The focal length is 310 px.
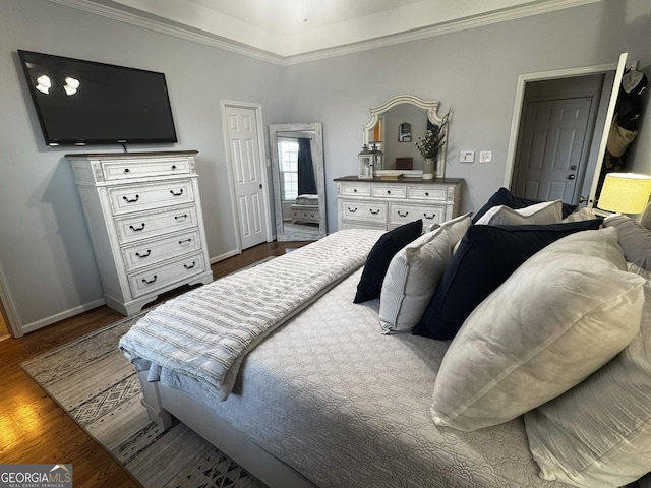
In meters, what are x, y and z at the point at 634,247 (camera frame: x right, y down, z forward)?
(1.15, 0.01, 1.14)

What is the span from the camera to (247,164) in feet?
13.9

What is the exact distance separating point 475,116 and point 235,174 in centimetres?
299

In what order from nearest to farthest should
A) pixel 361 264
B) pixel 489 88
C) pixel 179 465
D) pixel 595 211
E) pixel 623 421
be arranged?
pixel 623 421, pixel 179 465, pixel 361 264, pixel 595 211, pixel 489 88

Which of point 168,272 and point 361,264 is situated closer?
point 361,264

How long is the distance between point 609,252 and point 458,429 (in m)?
0.67

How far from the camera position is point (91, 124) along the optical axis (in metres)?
2.62

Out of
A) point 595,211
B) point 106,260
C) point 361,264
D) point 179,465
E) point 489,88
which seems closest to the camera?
point 179,465

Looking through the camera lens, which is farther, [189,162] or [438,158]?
[438,158]

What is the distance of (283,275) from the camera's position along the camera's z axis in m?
1.72

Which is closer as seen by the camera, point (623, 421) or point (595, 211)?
point (623, 421)

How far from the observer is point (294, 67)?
4438 millimetres

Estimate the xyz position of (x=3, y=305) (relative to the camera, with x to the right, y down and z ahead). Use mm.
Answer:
(-2485, 475, 2363)

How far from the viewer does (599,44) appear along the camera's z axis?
2764 millimetres

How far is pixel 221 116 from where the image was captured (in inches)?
147

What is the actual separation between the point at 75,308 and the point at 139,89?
6.91 feet

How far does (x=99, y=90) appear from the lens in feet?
8.65

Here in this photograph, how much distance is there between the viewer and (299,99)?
4.52m

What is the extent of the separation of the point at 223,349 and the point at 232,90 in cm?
367

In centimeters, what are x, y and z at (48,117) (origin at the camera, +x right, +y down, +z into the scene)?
(-216, -99, 239)

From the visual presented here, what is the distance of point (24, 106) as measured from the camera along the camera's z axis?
2.31m

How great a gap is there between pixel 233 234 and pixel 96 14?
2.50 metres

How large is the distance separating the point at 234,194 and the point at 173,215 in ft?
4.15
